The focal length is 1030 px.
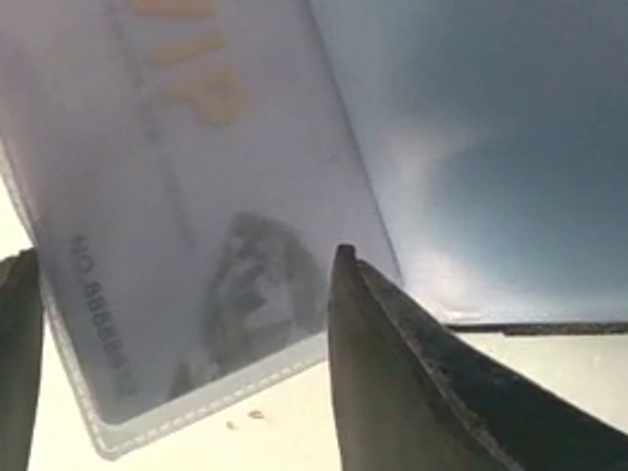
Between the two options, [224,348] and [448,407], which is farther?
[224,348]

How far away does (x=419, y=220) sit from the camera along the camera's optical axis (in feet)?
0.518

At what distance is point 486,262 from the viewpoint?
154 mm

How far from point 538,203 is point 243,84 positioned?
0.148ft

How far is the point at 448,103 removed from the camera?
14.9cm

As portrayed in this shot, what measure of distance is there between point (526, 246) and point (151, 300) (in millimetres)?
54

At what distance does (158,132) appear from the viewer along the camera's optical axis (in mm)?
145

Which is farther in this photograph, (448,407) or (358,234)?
(358,234)

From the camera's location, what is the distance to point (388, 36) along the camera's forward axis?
15.1 centimetres

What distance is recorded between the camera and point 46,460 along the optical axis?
0.873 ft

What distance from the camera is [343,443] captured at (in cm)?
13.9

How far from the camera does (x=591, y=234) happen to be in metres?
0.145

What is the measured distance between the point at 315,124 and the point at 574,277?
0.142 feet

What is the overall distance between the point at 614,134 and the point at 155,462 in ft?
0.460

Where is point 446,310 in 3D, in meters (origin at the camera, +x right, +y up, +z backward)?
(0.020, -0.011, -0.162)

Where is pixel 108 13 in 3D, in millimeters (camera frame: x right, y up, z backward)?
(-29, 31, -141)

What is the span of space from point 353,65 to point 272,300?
0.037 m

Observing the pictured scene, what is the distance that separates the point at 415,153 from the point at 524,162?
0.054 feet

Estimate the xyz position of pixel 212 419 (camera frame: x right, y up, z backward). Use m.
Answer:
(-0.022, -0.039, -0.219)

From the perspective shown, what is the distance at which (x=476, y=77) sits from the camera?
0.479 feet
